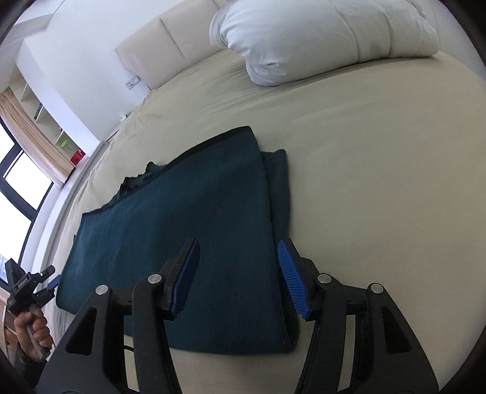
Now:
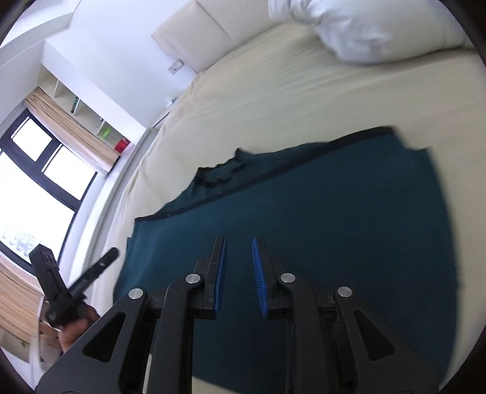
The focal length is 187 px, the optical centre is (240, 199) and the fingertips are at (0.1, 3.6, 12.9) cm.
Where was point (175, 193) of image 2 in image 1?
[109, 198]
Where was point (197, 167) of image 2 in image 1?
[124, 177]
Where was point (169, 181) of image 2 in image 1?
[106, 189]
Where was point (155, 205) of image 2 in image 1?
[94, 208]
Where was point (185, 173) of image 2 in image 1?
[117, 182]
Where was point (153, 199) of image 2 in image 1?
[94, 203]
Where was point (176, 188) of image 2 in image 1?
[110, 194]
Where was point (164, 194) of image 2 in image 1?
[102, 199]
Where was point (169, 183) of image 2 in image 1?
[106, 191]
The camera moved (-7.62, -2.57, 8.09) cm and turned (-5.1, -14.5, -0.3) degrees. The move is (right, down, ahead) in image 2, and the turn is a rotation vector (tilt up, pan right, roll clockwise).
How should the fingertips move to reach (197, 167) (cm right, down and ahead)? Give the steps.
Same point in image 1: (124, 177)
Lens distortion: too large to triangulate
Estimated depth ≈ 27.6 cm
Right of the camera ≈ -6.5 cm
Down from the camera ≈ -4.8 cm
From the fingertips = (right, down, depth) − fingertips = (-6.5, -4.8, 27.6) − (0.1, 3.6, 12.9) = (-6.6, -8.4, 14.7) cm
Would the fingertips close on that exact spot? no
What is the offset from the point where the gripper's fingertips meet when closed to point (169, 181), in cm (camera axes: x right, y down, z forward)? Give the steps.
Same point in image 1: (106, 189)
Lens distortion: too large to triangulate
Estimated depth ≈ 31.5 cm
Right of the camera ≈ -12.6 cm
Down from the camera ≈ -3.0 cm
From the fingertips = (right, down, depth) − fingertips = (-12.6, -3.0, 31.5) − (0.1, 3.6, 12.9) = (-12.7, -6.6, 18.6) cm
Would the fingertips close on that exact spot? no
